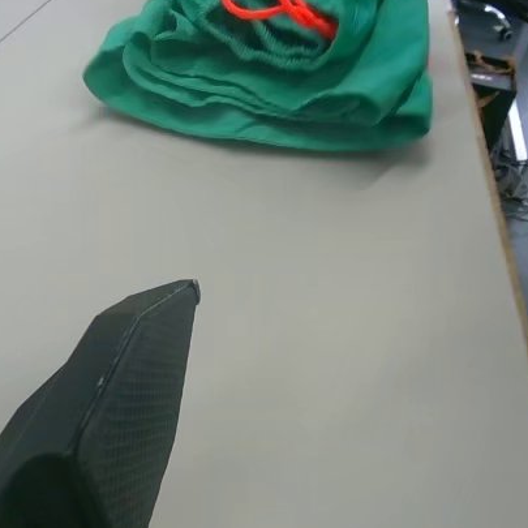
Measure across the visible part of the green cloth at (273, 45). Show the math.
Real size ≈ 20.8 cm
Edge pixels: (102, 45), (428, 45)
Apparent size = 428 - 102 = 326 px
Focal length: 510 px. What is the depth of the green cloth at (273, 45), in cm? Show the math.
Depth = focal length · real size / apparent size = 510 · 20.8 / 326 = 32.5 cm
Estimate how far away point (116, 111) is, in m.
0.343
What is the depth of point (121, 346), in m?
0.068
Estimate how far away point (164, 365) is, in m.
0.081
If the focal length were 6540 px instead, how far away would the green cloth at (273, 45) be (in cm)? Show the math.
Depth = focal length · real size / apparent size = 6540 · 20.8 / 326 = 417.3 cm
